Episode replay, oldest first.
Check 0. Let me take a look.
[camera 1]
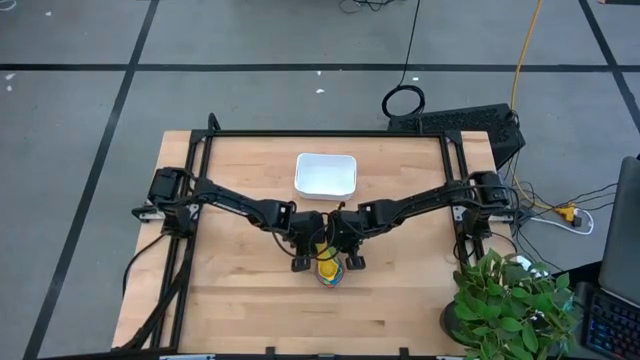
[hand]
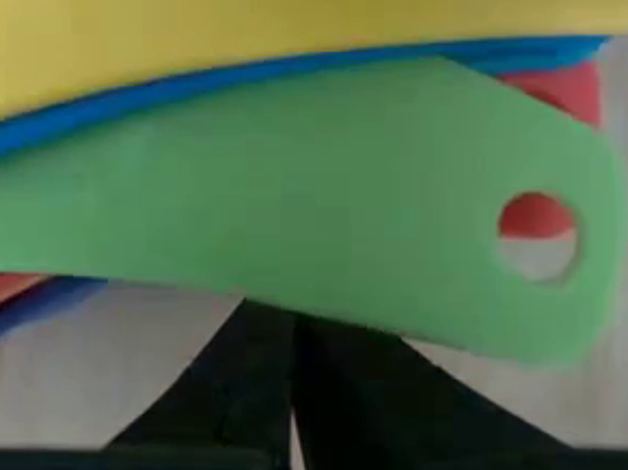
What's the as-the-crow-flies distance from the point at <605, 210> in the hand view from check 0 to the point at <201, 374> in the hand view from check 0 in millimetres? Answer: 48mm
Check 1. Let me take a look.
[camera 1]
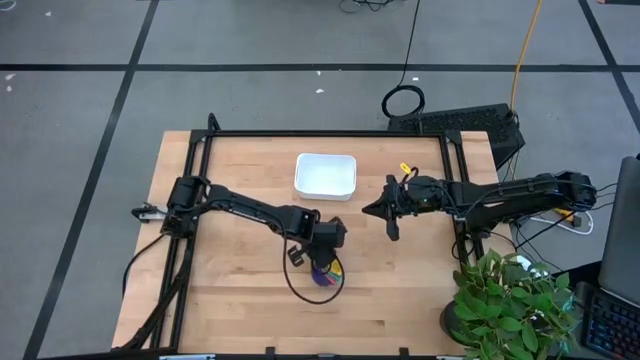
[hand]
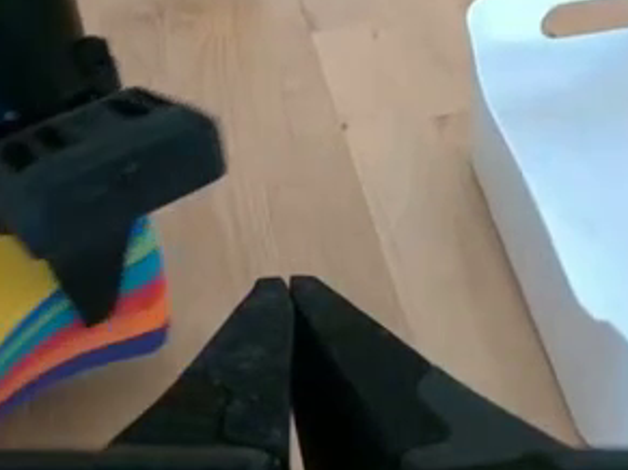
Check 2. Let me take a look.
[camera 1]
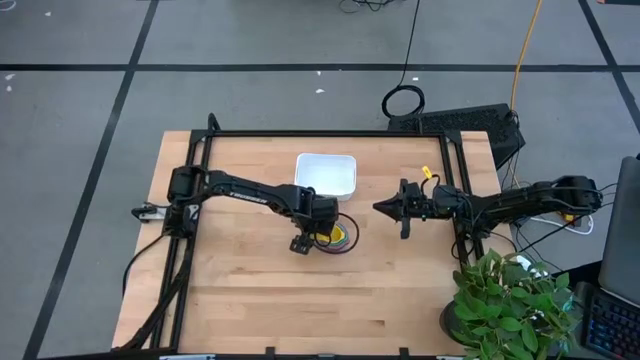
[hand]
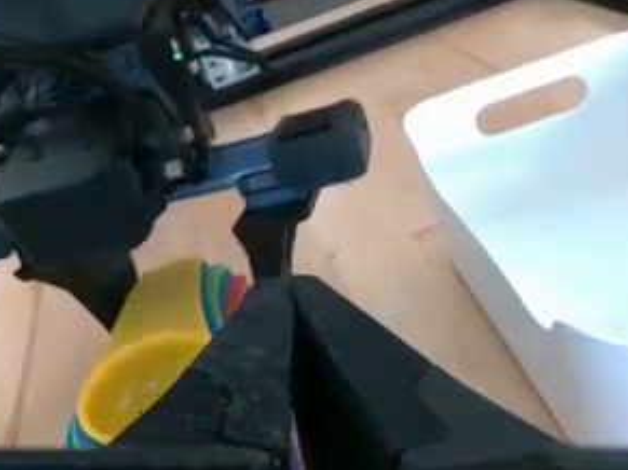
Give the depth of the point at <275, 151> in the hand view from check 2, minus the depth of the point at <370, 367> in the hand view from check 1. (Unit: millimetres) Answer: 174mm
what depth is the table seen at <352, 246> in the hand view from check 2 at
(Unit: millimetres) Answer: 407mm
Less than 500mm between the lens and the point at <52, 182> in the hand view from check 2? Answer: yes
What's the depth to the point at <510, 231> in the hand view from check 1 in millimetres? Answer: 298mm
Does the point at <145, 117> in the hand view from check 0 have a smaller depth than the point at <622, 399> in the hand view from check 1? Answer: yes
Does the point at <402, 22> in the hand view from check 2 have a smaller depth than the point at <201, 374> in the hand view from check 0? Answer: no
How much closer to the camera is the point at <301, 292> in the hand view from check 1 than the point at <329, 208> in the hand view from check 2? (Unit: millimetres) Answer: 350mm
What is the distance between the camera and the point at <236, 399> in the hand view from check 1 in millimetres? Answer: 67mm
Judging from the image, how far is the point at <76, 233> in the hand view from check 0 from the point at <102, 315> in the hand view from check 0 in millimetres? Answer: 84mm
